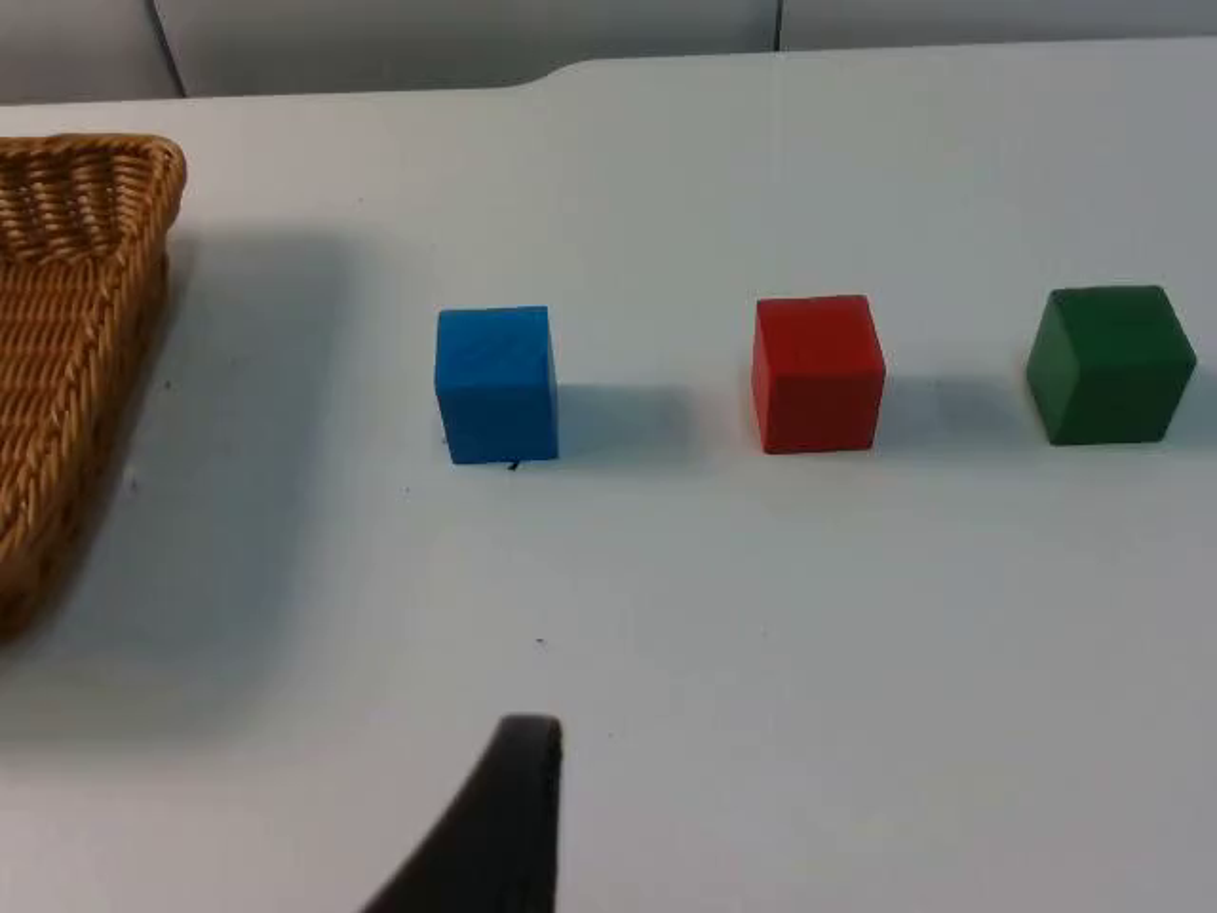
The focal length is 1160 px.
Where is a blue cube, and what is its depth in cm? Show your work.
Location: (497, 387)
Edges: (491, 308), (499, 462)
Size in pixels = √((499 - 491)² + (462 - 308)²) = 154 px
True size ≈ 6.6 cm
Distance from the camera = focal length · true size / size in pixels = 1160 · 6.6 / 154 = 49.7 cm
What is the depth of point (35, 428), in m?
0.52
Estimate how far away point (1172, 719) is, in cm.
40.9
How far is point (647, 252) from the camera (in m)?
0.60
